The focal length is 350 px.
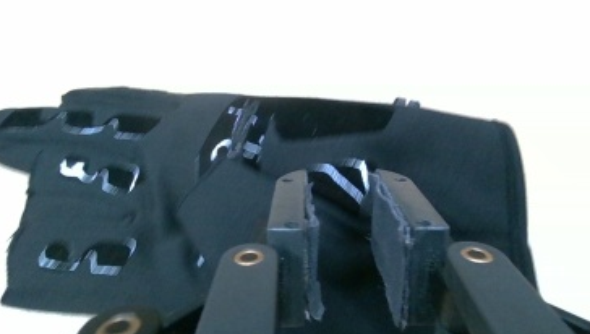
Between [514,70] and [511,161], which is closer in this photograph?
[511,161]

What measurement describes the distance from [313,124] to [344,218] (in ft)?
0.13

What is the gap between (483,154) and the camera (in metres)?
0.12

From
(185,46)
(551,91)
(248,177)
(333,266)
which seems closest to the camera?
(333,266)

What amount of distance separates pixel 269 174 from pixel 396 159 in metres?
0.04

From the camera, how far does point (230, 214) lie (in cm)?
11.2

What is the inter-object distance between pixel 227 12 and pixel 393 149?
0.420 feet

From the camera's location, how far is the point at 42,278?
12.3cm

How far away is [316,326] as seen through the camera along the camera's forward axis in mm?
96

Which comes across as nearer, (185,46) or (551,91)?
(551,91)

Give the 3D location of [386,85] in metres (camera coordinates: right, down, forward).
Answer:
(0.042, -0.038, 0.161)

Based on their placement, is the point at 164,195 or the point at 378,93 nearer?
the point at 164,195

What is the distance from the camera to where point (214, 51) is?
181mm

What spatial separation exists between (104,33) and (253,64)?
88 millimetres

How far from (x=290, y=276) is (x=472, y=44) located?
0.15m

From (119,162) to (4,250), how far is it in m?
0.06

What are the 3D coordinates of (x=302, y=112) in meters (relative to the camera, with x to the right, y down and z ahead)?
(0.003, -0.020, 0.131)

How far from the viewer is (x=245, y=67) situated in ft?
0.57

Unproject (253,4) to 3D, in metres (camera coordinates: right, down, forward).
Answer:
(-0.022, -0.088, 0.193)

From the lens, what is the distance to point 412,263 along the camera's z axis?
0.07 meters

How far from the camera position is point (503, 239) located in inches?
4.05

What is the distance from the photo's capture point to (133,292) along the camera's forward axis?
10.2cm

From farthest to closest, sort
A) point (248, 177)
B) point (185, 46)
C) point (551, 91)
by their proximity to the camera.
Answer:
1. point (185, 46)
2. point (551, 91)
3. point (248, 177)
